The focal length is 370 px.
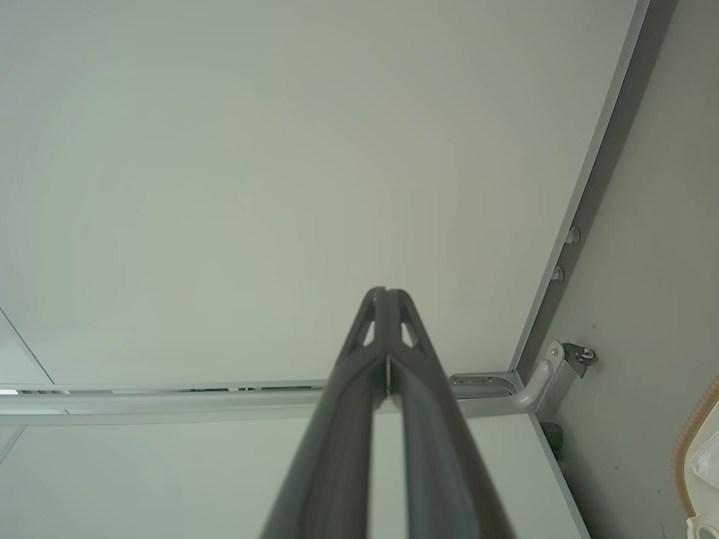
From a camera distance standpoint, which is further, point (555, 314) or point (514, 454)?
point (555, 314)

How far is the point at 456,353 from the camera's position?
84.8 centimetres

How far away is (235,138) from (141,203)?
193 millimetres

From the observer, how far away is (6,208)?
59.1 cm

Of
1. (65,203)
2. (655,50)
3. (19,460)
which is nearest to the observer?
(655,50)

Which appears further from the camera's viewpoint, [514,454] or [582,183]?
[514,454]

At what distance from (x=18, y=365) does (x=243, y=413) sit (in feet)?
1.562

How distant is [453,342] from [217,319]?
51.2 cm

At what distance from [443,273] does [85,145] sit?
0.630m

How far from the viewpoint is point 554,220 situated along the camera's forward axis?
649 millimetres

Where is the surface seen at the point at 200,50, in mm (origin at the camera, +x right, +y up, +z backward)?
(-218, 300, -500)

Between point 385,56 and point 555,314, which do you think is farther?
point 555,314

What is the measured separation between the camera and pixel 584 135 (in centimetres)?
56.3

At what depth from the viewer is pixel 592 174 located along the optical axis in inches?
26.25

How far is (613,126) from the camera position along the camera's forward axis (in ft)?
1.981

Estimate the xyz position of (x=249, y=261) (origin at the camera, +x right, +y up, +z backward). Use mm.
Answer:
(-204, 15, -688)

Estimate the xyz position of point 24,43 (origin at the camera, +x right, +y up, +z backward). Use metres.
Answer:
(-0.437, 0.295, -0.465)

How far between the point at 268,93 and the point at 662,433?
2.541 feet

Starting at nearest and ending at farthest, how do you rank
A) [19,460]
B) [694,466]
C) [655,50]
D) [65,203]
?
[694,466], [655,50], [65,203], [19,460]

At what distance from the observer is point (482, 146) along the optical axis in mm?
578

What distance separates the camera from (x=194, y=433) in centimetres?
73.5

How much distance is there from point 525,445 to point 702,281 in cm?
44.8

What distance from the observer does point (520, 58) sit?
1.657 ft
